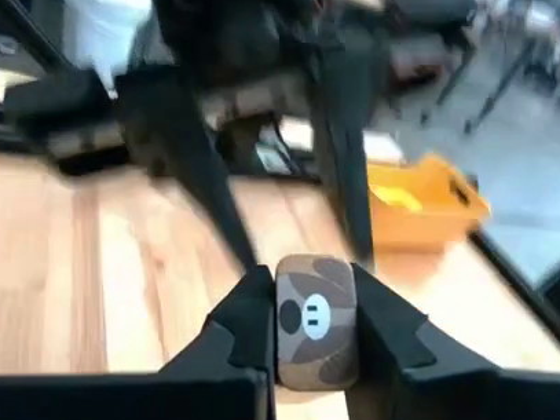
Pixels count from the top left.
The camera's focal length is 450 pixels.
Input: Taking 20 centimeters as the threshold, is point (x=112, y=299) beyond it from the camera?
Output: Yes
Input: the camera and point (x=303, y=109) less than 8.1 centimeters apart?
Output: No
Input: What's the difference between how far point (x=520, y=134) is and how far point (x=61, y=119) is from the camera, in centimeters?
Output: 424.5
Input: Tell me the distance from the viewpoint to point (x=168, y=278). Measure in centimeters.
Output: 41.7
